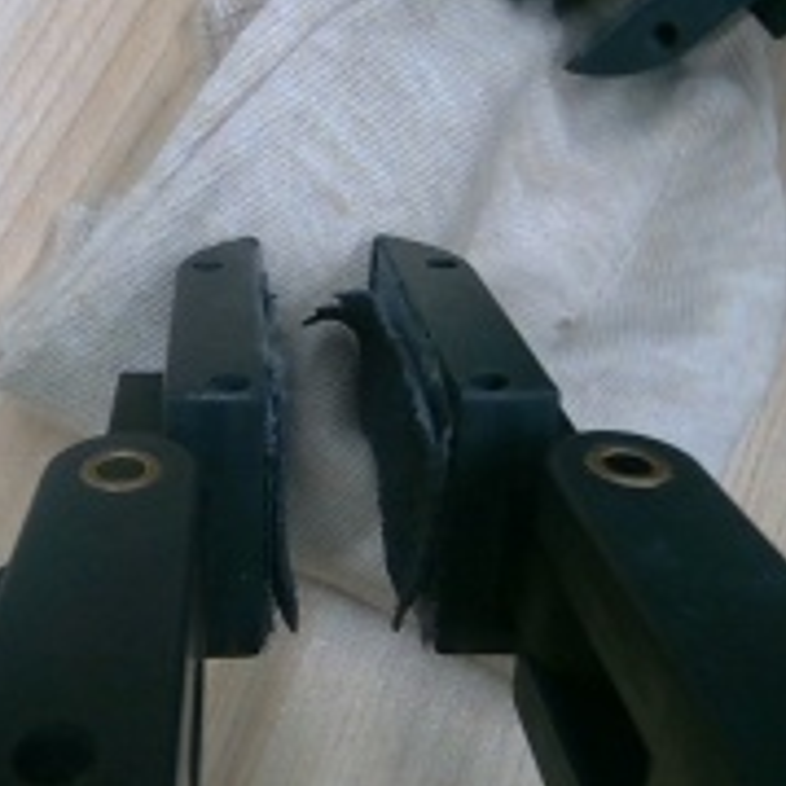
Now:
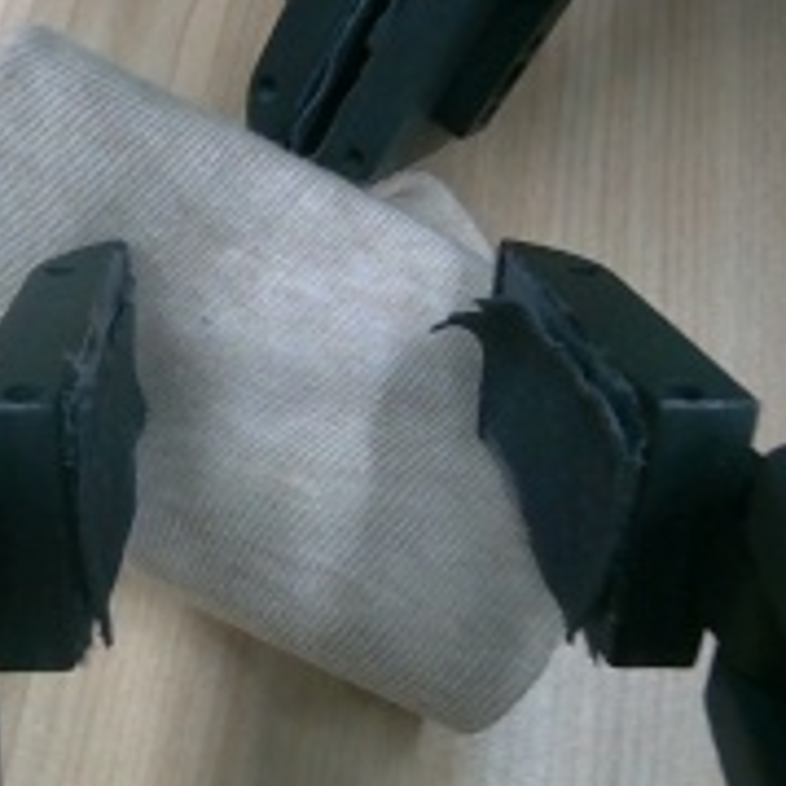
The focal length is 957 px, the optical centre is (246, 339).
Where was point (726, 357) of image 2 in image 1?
out of view
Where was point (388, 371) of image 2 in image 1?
moved
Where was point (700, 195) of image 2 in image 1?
out of view
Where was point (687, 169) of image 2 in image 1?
out of view
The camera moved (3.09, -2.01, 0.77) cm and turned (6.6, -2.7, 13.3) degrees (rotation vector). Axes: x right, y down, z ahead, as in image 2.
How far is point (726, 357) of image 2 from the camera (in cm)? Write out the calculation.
Same point in image 1: out of view, so can't triangulate
Depth by eye ~ 13.8 cm
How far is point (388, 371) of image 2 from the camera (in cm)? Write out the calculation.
Same point in image 1: it moved, so can't triangulate
Depth by eye ~ 10.2 cm
